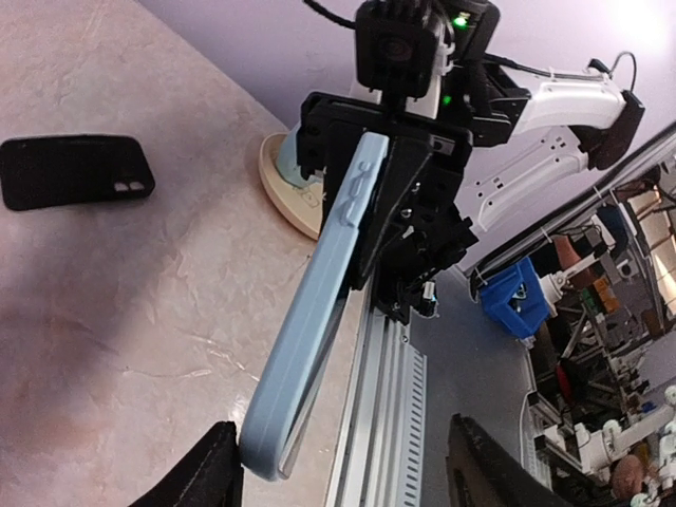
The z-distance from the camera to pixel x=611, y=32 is 461 mm.
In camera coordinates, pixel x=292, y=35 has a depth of 586 mm.
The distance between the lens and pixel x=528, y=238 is 733 mm.
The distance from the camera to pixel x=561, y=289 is 1251 mm.
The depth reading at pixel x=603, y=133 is 375 mm.
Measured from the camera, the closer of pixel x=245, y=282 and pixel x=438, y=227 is pixel x=245, y=282.
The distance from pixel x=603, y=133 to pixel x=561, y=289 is 1056 mm.
